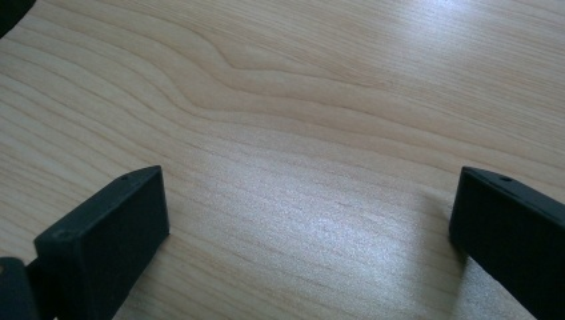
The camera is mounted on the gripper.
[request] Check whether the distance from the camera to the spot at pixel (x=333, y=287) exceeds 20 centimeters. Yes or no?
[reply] No.
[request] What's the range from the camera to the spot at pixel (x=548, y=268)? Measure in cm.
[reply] 6.0 centimeters.
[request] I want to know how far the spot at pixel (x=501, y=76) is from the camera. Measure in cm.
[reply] 13.0 centimeters.
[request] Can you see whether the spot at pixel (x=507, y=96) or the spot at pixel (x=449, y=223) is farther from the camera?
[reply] The spot at pixel (x=507, y=96).
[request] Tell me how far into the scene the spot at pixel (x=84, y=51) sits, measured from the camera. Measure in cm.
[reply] 13.7 centimeters.
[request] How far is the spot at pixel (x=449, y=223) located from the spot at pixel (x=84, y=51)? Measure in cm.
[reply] 17.4 centimeters.
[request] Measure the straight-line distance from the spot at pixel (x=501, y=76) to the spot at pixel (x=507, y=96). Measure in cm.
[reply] 1.1 centimeters.
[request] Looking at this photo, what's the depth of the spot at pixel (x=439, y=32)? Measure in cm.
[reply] 14.1 centimeters.
